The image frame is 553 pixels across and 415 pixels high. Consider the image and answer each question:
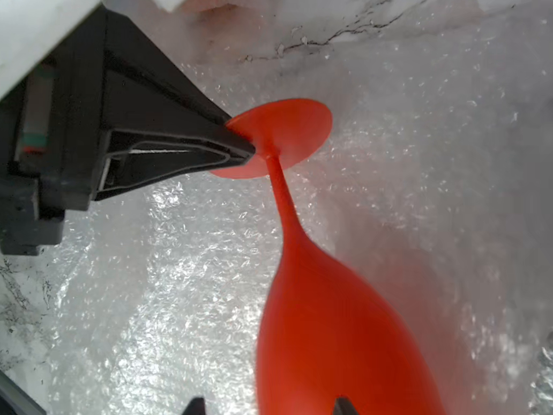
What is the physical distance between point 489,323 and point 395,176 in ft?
0.296

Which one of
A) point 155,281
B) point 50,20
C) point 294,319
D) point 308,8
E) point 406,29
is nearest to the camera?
point 50,20

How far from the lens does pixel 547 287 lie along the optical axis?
0.182 metres

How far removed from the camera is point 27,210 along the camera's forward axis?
114 mm

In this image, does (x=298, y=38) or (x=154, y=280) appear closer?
(x=298, y=38)

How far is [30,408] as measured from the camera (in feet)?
1.201

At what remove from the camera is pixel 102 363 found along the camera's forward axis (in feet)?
1.054

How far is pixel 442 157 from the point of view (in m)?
0.211

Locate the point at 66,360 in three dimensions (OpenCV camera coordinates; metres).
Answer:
(-0.207, 0.141, 0.346)

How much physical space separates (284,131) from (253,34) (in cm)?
14.9

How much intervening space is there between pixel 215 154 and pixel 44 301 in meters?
0.321

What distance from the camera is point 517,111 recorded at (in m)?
0.197

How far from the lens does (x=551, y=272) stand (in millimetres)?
182

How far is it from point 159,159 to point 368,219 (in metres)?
0.129

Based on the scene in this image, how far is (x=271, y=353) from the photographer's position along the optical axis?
142 mm

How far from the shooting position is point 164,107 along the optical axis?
14.1cm

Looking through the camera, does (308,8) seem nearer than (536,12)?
No

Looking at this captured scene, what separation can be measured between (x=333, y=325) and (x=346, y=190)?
0.112 m

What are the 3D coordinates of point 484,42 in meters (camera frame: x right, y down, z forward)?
(0.118, -0.087, 0.209)

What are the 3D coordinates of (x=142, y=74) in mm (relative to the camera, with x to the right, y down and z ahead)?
(-53, -48, 141)

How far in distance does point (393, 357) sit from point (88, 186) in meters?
0.121

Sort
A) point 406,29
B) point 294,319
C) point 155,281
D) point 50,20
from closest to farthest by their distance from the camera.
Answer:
point 50,20 < point 294,319 < point 406,29 < point 155,281

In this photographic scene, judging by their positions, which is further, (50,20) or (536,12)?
(536,12)
